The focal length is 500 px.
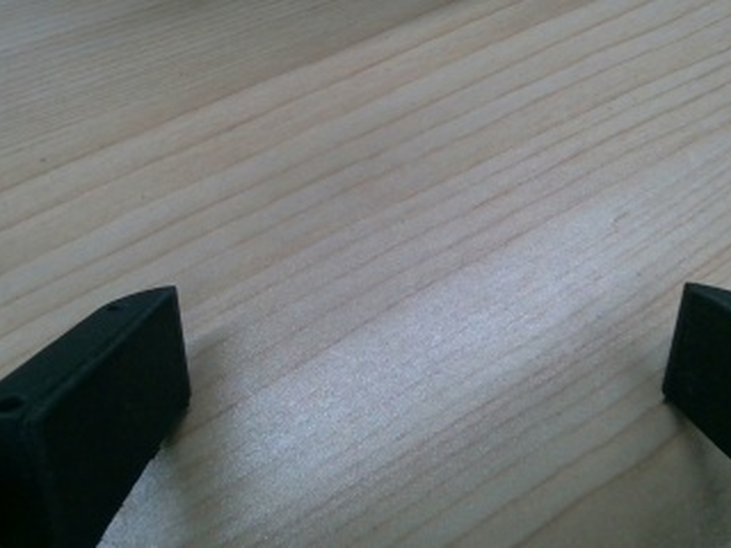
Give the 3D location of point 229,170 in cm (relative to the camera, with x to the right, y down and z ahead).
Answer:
(-3.6, -2.8, 13.3)

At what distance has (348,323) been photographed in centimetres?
10.7

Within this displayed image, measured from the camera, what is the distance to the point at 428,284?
0.366 ft

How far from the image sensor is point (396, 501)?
0.090m

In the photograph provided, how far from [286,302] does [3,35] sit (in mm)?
147

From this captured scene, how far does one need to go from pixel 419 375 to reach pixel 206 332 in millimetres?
47

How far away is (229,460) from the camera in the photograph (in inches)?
3.72

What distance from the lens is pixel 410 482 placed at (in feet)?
0.298

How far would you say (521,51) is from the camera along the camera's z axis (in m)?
0.150

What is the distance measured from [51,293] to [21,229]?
0.023 meters

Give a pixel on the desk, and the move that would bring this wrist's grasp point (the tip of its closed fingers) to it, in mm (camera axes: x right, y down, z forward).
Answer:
(368, 172), offset (-10, -34, 16)

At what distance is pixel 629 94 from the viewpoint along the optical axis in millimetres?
138

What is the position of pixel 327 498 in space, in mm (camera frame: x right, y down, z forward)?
(-7, 41, 90)

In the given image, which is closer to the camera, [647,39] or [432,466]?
[432,466]

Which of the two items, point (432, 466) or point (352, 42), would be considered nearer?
point (432, 466)

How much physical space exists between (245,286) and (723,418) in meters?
0.093

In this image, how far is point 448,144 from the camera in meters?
0.133

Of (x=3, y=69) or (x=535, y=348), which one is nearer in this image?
(x=535, y=348)
